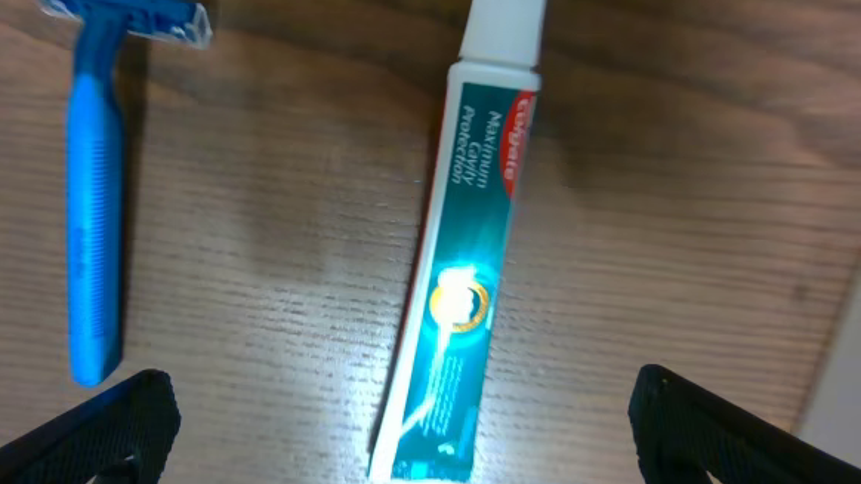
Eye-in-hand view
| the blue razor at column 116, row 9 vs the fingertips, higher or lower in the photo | higher |
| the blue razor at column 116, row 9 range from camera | 115 mm |
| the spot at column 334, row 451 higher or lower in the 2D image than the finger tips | lower |
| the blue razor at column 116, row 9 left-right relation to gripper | left |
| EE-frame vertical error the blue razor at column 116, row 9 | up: 68 mm |
